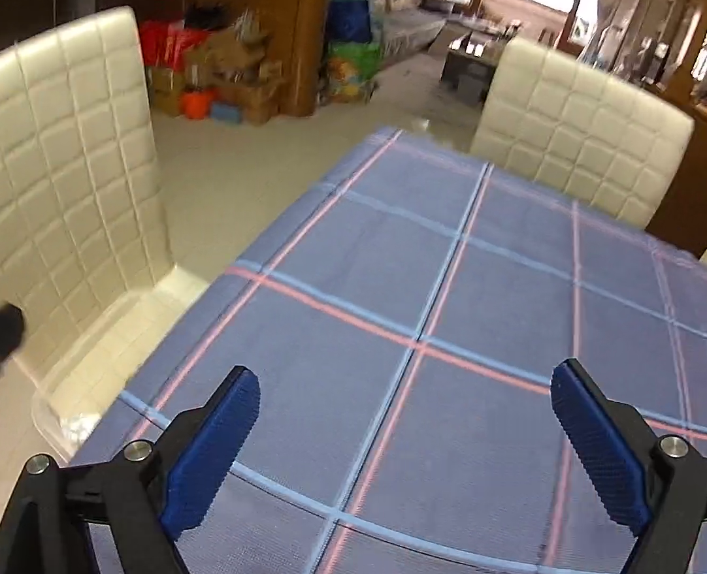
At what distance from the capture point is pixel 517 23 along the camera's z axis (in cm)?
439.2

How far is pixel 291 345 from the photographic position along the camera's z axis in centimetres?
32.9

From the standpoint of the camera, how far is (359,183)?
501mm

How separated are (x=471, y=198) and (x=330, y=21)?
93.92 inches

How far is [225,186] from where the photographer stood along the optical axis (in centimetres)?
173.5

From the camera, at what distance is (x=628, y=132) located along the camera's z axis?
1.833ft

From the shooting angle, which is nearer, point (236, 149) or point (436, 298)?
point (436, 298)

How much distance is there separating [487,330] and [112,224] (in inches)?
22.65

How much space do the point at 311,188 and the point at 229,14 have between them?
2.188 m

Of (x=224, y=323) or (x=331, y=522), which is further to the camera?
(x=224, y=323)

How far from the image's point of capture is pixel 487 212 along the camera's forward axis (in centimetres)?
49.9

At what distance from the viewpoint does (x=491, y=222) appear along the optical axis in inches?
19.07

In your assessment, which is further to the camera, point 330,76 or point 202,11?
point 330,76

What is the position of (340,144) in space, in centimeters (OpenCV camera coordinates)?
(-8.5, -77.9, 211.9)

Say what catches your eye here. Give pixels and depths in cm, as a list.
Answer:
- blue plaid tablecloth (405, 296): 38.1 cm

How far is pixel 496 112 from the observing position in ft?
2.104

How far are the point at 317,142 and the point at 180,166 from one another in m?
0.764

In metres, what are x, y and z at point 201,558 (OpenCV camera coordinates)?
(-0.103, 0.175, 0.202)
